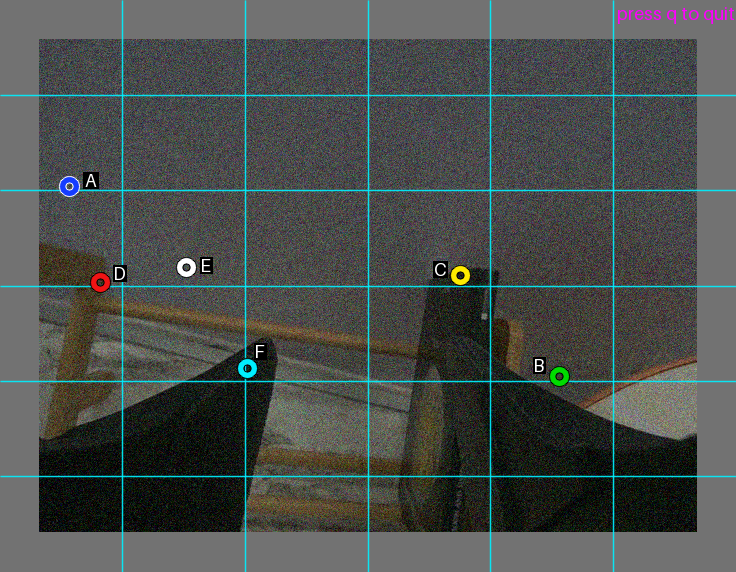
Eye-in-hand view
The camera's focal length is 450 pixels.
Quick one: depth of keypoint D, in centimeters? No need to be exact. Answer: about 41 centimetres
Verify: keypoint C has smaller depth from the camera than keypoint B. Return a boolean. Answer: true
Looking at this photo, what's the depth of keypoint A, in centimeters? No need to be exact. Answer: about 44 centimetres
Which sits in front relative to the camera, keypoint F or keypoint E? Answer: keypoint F
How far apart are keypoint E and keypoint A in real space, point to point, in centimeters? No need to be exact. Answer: about 13 centimetres
